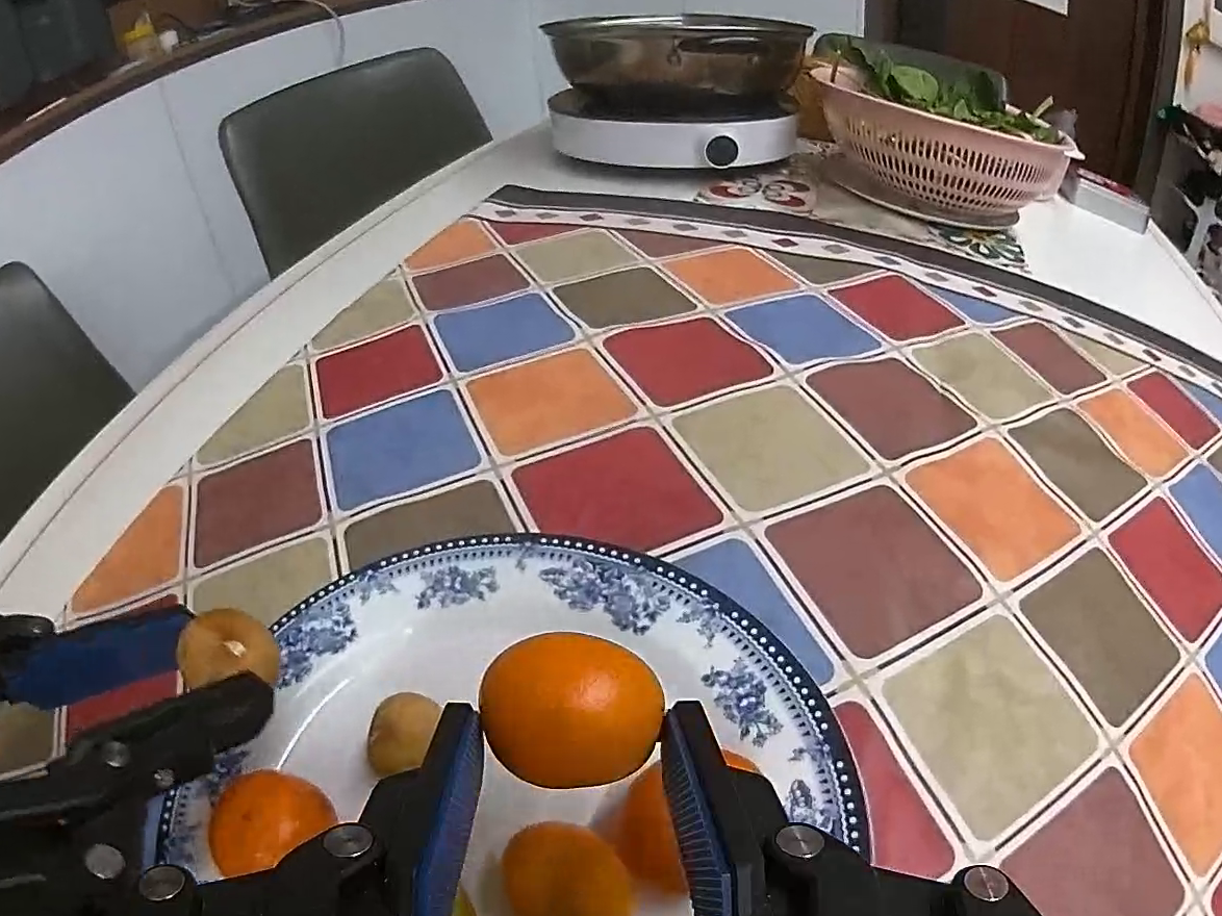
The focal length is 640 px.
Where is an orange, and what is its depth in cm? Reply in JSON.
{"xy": [570, 707], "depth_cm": 10.6}
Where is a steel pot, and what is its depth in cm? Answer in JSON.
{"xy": [628, 58], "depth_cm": 43.0}
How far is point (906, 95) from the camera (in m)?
0.430
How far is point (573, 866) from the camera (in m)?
0.142
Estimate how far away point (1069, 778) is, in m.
0.159
